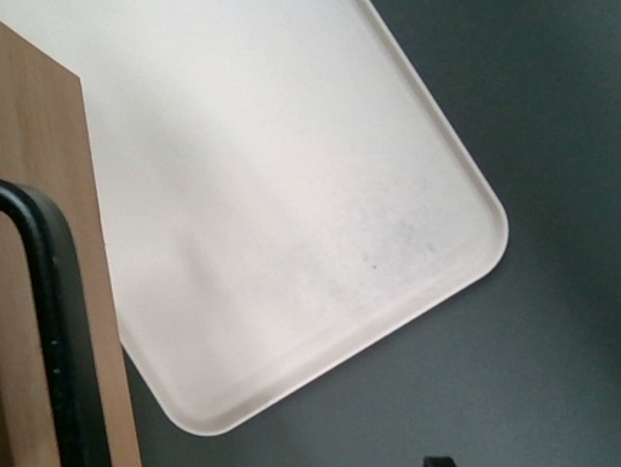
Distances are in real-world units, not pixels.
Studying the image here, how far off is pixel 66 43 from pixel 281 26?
157mm

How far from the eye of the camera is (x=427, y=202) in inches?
15.00

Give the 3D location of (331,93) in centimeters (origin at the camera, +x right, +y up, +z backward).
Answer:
(1.4, 9.5, -38.7)

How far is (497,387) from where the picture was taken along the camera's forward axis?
37.5cm

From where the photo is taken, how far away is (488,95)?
37.8cm

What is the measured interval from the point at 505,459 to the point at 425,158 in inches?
8.44

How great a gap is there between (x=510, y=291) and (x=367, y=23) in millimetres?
205

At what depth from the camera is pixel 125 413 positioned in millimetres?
210

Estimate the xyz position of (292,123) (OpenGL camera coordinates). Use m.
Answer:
(-0.013, 0.075, -0.389)

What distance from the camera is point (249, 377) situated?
1.274 feet

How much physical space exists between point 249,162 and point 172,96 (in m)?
0.073

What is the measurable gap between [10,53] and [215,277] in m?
0.226

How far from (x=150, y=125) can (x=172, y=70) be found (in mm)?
41

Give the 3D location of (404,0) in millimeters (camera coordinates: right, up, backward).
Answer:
(62, 155, -384)

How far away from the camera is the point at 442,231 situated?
1.246 ft

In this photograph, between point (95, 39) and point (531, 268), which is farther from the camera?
point (95, 39)

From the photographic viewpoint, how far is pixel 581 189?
1.222 feet

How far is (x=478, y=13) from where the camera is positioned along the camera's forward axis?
1.246ft

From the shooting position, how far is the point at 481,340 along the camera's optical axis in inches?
14.83
